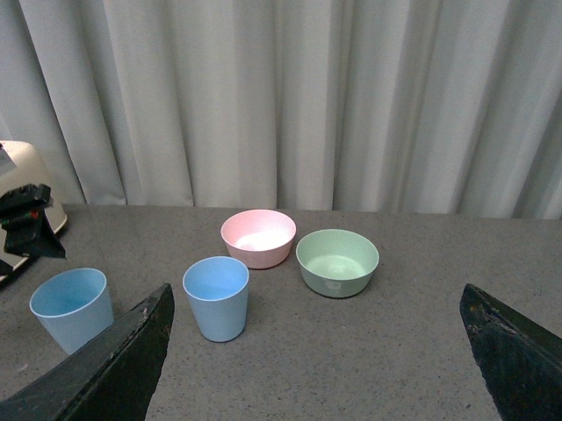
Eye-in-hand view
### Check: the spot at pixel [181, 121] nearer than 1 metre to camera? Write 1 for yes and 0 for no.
1

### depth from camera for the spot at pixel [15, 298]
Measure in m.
about 0.489 metres

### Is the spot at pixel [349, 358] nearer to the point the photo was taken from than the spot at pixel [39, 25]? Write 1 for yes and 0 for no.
1

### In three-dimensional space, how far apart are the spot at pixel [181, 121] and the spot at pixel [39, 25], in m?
about 0.244 metres

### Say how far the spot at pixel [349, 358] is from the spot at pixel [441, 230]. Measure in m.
about 0.343 metres

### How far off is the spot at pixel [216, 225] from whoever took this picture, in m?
about 0.643 metres

